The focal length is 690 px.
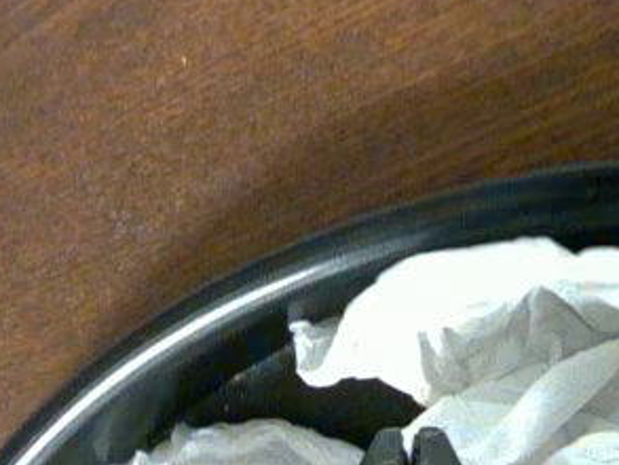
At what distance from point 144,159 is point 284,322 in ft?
0.154

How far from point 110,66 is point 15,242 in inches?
1.79

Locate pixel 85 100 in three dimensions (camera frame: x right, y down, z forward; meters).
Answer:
(-0.046, -0.028, 0.151)

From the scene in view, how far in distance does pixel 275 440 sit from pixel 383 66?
0.073 metres

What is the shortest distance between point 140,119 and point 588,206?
0.091 metres

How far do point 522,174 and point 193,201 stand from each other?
0.066 m

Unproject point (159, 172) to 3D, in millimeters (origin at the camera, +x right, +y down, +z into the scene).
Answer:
(-30, -12, 146)

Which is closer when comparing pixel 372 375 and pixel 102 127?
pixel 372 375

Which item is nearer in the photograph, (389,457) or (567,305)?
(389,457)

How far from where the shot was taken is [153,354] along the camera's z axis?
0.126 m

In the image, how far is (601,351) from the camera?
0.104 m

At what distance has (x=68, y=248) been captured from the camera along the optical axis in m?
0.157

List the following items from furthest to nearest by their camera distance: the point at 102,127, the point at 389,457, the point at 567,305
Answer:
1. the point at 102,127
2. the point at 567,305
3. the point at 389,457

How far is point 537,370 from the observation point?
10.9 cm

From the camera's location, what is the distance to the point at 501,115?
0.381 ft

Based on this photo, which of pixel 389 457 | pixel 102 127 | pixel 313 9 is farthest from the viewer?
pixel 102 127

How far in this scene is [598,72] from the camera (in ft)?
0.357

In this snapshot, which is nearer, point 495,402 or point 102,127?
point 495,402

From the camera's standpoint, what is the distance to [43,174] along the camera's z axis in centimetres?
15.8

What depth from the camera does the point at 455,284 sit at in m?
0.111

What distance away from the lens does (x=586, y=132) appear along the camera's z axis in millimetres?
110

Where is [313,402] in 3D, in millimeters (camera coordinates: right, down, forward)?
(1, 33, 134)

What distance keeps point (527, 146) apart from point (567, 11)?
24mm
